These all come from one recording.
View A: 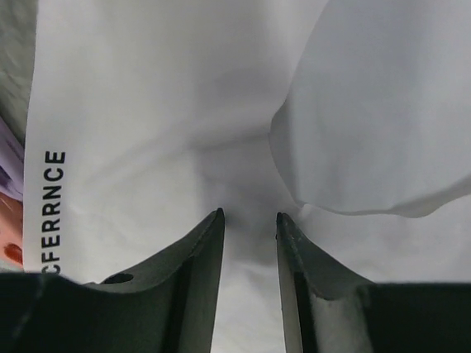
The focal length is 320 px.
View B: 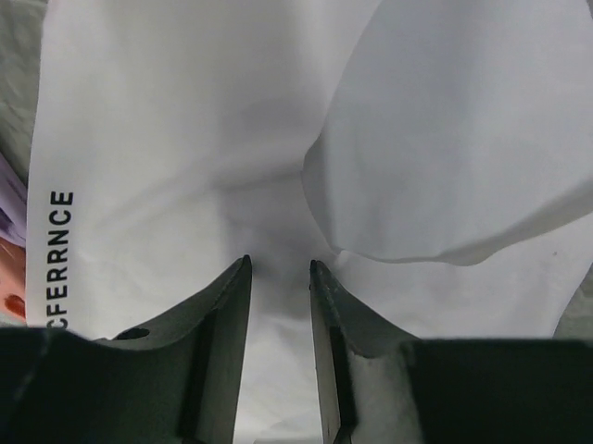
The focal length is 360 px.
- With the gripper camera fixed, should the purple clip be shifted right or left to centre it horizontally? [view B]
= right
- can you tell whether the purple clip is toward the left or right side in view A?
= left
